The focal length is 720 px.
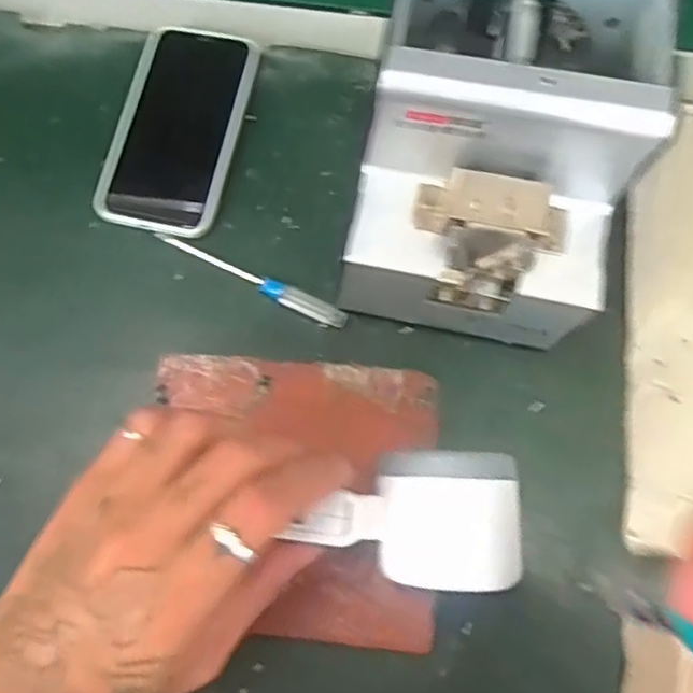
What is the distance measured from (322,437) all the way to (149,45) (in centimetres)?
28.6

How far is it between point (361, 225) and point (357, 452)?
0.372ft

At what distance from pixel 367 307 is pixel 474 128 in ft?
0.407

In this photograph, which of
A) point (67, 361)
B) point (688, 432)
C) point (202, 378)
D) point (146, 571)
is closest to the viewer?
point (146, 571)

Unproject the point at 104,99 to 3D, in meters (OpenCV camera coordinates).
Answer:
(-0.165, -0.169, 0.459)

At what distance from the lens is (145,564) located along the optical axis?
255 mm

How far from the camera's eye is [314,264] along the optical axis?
43.7cm

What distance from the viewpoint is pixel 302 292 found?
426 mm

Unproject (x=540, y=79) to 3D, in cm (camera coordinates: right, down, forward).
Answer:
(8.3, -11.6, 31.2)

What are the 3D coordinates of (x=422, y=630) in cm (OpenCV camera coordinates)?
(3.3, 12.9, 35.0)

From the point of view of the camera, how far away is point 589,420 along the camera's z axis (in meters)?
0.420

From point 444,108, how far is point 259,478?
181 mm

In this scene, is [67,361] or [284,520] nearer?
[284,520]

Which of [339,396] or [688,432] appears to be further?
[688,432]

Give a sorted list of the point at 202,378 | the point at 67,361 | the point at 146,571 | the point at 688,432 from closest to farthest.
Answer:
the point at 146,571 → the point at 202,378 → the point at 688,432 → the point at 67,361

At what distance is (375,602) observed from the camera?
350 millimetres

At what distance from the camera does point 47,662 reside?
264 mm

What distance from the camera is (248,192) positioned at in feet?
1.462

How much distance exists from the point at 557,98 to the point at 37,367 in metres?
0.413

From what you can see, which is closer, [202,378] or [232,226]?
[202,378]

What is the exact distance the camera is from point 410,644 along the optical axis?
1.142ft

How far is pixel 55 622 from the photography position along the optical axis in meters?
0.263

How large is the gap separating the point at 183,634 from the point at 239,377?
0.141 meters
